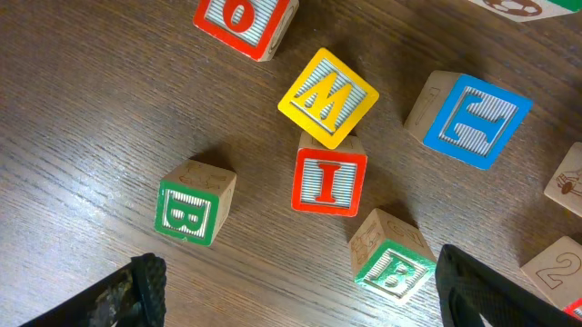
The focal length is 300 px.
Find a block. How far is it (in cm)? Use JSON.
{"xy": [467, 114], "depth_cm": 11.4}
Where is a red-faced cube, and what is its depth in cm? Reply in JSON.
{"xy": [330, 169], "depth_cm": 12.7}
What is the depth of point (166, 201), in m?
0.141
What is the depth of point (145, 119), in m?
0.161
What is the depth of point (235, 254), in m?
0.185
